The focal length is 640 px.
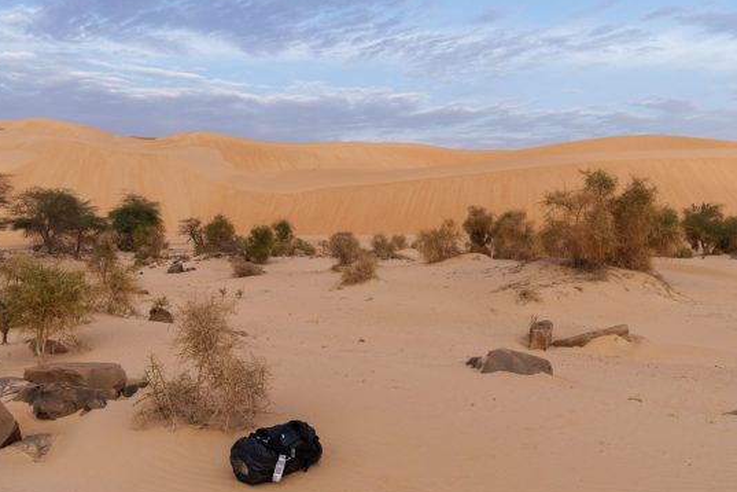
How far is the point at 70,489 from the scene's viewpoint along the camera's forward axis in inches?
212

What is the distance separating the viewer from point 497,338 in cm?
1257

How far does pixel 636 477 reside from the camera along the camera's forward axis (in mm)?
5341

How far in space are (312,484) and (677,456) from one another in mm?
3275

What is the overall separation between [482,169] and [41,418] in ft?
177

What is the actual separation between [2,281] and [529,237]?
16662mm

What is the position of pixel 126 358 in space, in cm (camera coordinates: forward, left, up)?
(1000, 379, -176)

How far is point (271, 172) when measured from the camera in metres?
71.9

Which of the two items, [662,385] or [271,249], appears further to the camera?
[271,249]

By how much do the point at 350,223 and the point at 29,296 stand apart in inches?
1639

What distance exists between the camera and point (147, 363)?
948 cm

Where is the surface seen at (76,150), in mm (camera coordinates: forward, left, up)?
(60085, 27513, 8966)

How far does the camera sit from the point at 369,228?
49584 mm

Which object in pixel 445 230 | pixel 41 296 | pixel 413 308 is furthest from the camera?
pixel 445 230

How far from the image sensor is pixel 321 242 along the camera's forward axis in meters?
36.3

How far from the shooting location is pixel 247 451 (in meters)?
5.42

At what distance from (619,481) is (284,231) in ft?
98.2

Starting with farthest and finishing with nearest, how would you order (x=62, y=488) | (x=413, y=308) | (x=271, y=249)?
1. (x=271, y=249)
2. (x=413, y=308)
3. (x=62, y=488)

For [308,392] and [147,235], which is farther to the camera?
[147,235]

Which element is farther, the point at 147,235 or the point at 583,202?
the point at 147,235

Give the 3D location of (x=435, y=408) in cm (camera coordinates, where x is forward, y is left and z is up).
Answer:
(711, -75, -181)

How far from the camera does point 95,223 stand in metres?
30.2

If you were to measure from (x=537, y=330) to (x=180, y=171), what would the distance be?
53545 mm
